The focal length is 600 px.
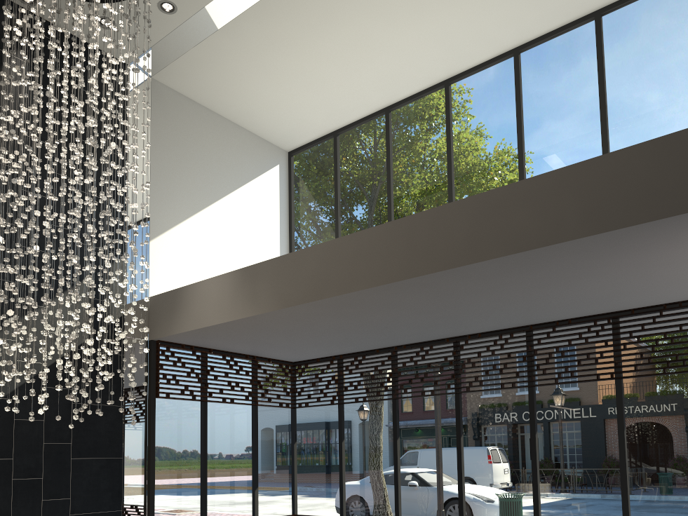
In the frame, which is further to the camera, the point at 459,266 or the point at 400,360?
the point at 400,360

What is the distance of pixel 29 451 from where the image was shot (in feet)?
18.0

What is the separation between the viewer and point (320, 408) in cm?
801

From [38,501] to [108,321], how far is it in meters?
2.25

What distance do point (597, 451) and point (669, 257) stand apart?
7.40ft

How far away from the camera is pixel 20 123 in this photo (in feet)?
17.3

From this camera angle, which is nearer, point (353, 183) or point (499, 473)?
point (499, 473)

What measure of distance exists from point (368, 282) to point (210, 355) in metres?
3.21

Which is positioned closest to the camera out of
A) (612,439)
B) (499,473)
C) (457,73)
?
(612,439)

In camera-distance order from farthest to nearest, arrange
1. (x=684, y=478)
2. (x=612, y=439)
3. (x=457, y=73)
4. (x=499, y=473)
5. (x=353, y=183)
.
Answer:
1. (x=353, y=183)
2. (x=457, y=73)
3. (x=499, y=473)
4. (x=612, y=439)
5. (x=684, y=478)

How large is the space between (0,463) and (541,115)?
648cm

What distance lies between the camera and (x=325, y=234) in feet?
28.5

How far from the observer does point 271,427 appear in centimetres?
794

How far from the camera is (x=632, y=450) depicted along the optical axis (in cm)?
548

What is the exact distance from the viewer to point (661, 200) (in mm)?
3757

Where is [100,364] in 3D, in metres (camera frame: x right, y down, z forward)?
(-1.99, 0.85, 4.89)

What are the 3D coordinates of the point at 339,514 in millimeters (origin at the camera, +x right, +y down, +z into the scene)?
(-64, 3287, 7370)

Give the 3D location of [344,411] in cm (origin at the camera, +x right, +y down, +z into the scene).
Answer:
(1, 197, 773)

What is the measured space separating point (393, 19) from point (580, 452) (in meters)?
4.83

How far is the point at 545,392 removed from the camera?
6155 millimetres

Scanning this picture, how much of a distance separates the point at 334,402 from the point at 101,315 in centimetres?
356

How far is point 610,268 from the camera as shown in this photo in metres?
4.60

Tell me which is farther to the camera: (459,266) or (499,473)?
(499,473)
